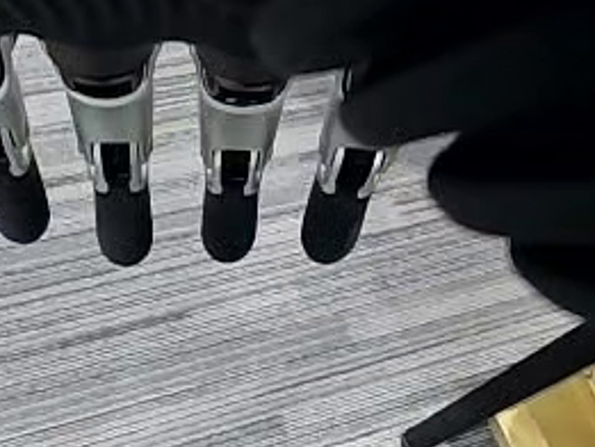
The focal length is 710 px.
Looking at the surface at <397, 206> and the surface at <169, 315>, the camera sits closer to the surface at <169, 315>.
Looking at the surface at <286, 194> and the surface at <441, 85>, the camera sits closer to the surface at <441, 85>.
Looking at the surface at <443, 400> and the surface at <126, 112>, the camera sits closer to the surface at <126, 112>.
The distance between the lens and the surface at <418, 197> is 664 millimeters.
As the crow flies, the surface at <441, 85> to the surface at <397, 206> is 593 millimeters.
A straight line from the surface at <286, 194> to the surface at <169, 315> would be 152 millimeters long.
